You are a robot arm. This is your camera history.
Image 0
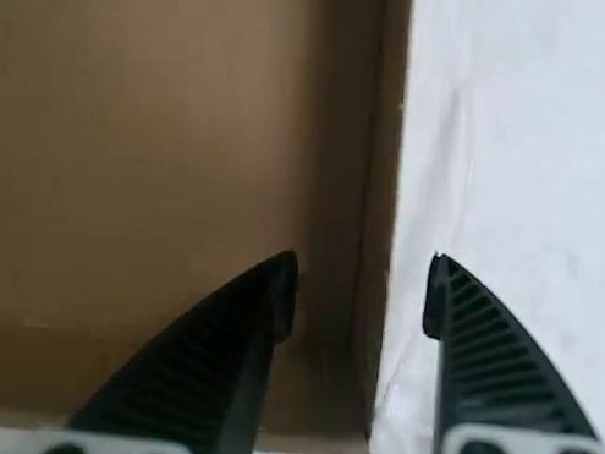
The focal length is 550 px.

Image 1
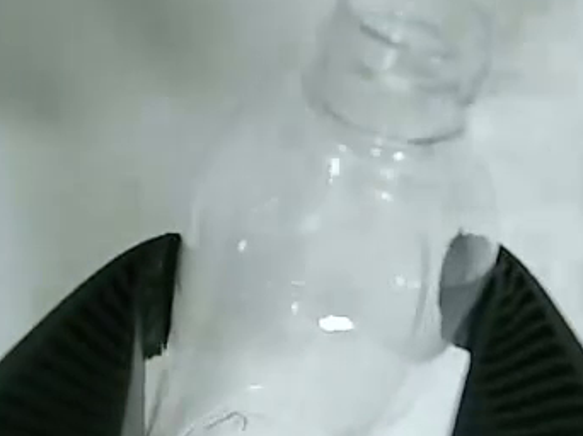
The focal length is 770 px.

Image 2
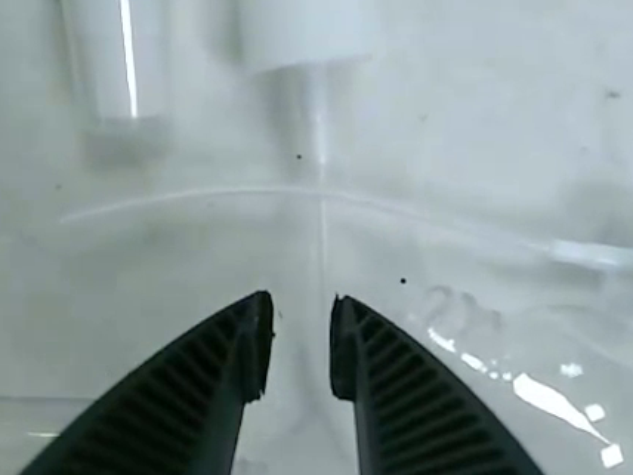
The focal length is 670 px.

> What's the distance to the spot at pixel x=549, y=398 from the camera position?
Roughly 5.7 inches from the viewpoint.
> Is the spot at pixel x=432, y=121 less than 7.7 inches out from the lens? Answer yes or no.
yes
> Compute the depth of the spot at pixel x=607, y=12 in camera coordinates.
Roughly 5.0 inches.
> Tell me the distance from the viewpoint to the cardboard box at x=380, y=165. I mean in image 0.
Maybe 5.9 inches.
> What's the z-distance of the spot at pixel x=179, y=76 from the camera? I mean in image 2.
5.1 inches from the camera.
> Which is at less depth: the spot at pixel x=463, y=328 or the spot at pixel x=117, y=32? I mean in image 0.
That would be the spot at pixel x=463, y=328.
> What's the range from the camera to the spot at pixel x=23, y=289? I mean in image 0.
That's 6.8 inches.
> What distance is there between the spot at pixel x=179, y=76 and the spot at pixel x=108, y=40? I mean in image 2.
roughly 0.7 inches
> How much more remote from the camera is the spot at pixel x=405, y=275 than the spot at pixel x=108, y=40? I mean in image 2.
The spot at pixel x=405, y=275 is farther by 1.0 inches.
